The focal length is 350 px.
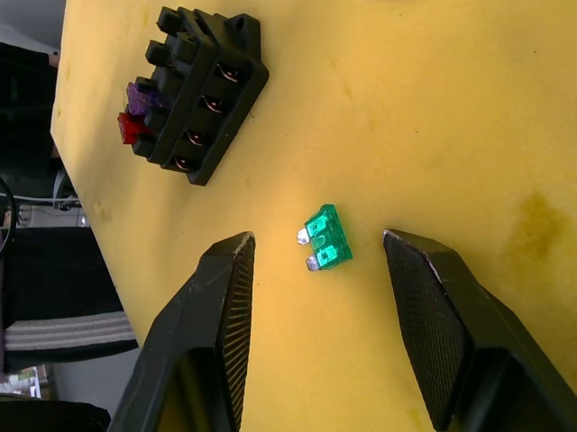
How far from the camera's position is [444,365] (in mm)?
65

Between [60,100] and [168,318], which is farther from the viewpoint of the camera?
[60,100]

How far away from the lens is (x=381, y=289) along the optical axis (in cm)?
9.9

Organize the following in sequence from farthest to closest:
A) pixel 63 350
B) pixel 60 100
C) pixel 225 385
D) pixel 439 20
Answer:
pixel 63 350 → pixel 60 100 → pixel 439 20 → pixel 225 385

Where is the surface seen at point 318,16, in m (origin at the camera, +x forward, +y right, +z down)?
(0.121, 0.010, -0.067)

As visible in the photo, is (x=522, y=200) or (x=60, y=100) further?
(x=60, y=100)

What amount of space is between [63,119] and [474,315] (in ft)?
1.78

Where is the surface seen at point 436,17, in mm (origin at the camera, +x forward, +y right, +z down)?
(90, 38, -50)

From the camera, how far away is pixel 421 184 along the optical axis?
9.3 centimetres

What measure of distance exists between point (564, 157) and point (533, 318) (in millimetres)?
34

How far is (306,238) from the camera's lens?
11.8 cm

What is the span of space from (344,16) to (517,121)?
64 mm

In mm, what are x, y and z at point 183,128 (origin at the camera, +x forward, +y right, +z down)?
(152, -45, -36)

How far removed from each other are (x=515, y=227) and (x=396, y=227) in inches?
1.13

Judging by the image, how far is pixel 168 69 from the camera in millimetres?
137

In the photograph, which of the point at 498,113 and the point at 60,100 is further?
the point at 60,100

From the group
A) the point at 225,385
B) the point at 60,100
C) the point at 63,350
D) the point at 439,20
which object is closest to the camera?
the point at 225,385

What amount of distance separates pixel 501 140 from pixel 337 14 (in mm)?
67

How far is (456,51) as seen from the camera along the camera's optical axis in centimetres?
8.7

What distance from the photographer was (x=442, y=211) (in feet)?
0.29

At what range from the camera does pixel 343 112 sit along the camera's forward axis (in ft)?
0.37

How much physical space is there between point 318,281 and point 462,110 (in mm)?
65

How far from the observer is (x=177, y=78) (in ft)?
0.45
